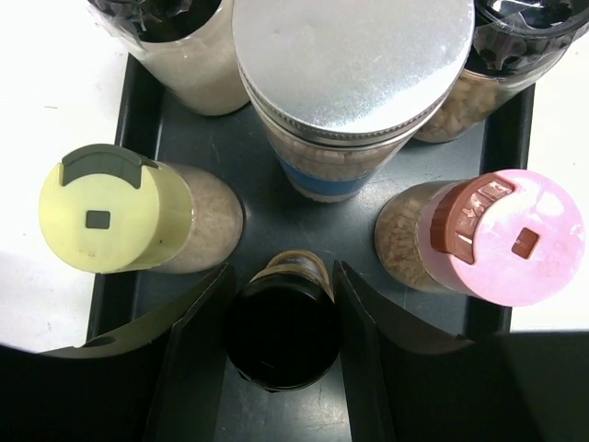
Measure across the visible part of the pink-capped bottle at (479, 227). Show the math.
Physical size ~ 4.1 cm
Endpoints: (479, 177), (479, 297)
Size in the image = 297 - 177 = 120 px
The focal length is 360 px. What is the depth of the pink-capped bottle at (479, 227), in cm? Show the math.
Distance = focal length * physical size / size in the image = 360 * 4.1 / 120 = 12.3 cm
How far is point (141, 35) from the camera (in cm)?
14.7
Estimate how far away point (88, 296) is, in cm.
23.9
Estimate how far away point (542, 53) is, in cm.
12.7
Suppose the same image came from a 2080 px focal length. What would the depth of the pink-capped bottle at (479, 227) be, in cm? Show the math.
Distance = focal length * physical size / size in the image = 2080 * 4.1 / 120 = 71.1 cm
